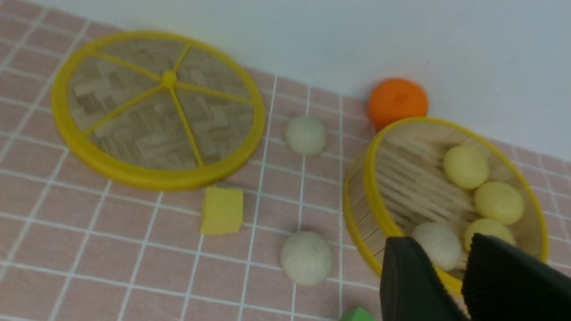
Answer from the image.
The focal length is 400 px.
> Depth to the point at <536, 89>, please. Report lengths in metres. Number only.
0.522
> between the point at <84, 236> and the point at <336, 166> which is further from camera
point at <336, 166>
> The point at <351, 256> and the point at <416, 117>: which one is nearer to the camera?
point at <351, 256>
> Does the camera see the point at <169, 284> at a greater distance than the point at <515, 34>? (Y/N)
N
